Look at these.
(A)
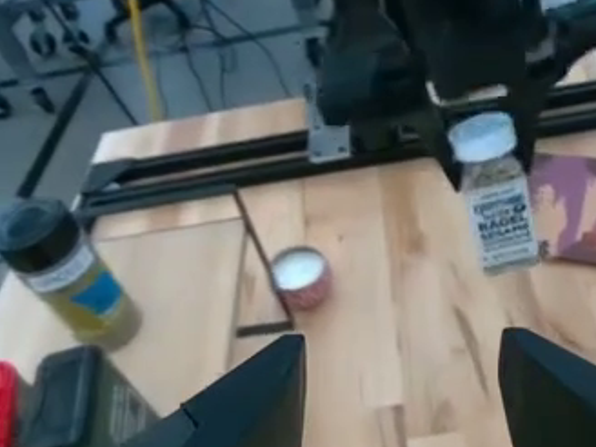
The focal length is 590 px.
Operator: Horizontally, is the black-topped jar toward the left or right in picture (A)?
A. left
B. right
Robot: A
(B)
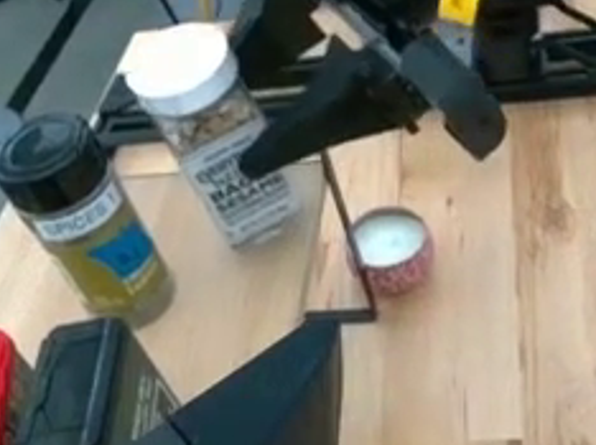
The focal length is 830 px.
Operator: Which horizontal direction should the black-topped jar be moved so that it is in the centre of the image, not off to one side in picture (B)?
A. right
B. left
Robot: A
